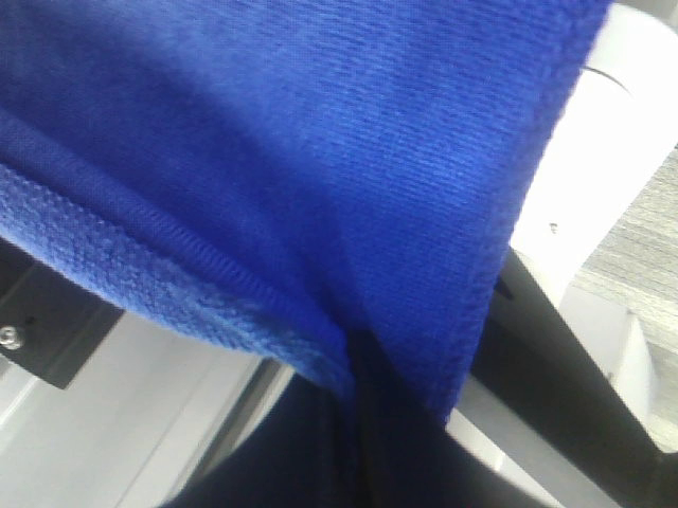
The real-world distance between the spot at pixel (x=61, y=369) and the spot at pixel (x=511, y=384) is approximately 20.1 cm.
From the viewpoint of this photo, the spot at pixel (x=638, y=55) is 29.5 cm away.
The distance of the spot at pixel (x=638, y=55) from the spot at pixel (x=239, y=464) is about 31.4 cm.
